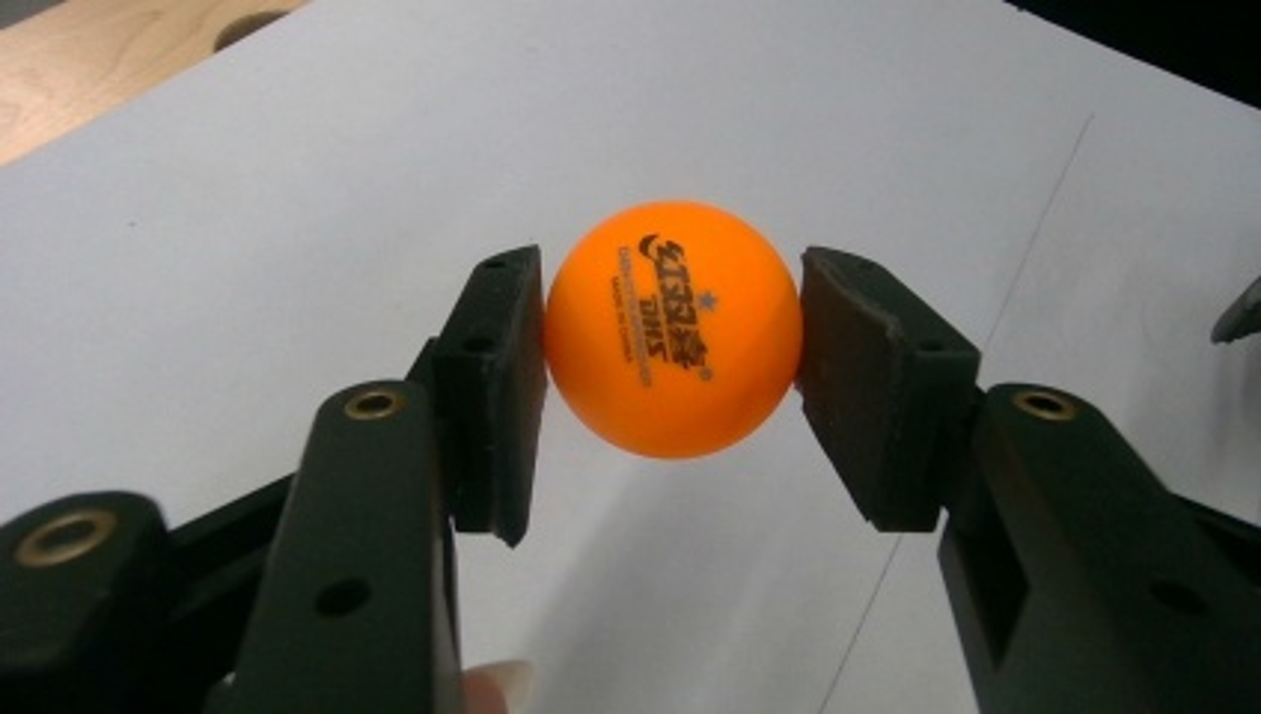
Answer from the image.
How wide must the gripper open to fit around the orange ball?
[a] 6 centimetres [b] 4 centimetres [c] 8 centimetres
b
